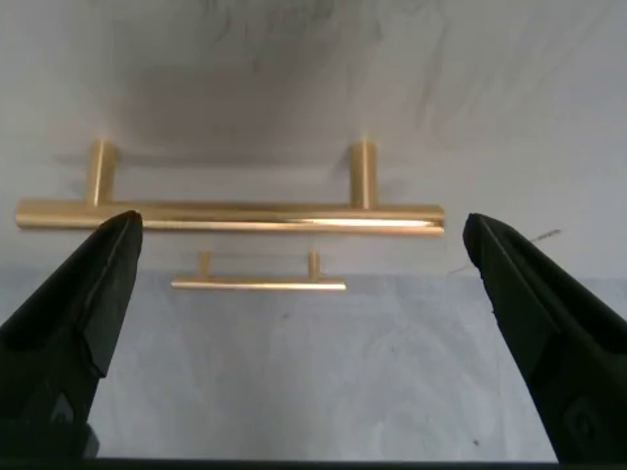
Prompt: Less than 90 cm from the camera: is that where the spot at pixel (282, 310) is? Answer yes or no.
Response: Yes

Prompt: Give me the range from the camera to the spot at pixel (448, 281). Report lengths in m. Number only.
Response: 0.587

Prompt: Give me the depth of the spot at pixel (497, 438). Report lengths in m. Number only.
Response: 0.547

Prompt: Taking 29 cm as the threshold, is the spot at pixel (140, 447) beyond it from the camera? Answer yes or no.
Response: Yes

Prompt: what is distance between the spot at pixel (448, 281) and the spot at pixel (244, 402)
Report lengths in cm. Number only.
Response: 30.8

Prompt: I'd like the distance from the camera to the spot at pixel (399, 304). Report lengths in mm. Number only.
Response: 574

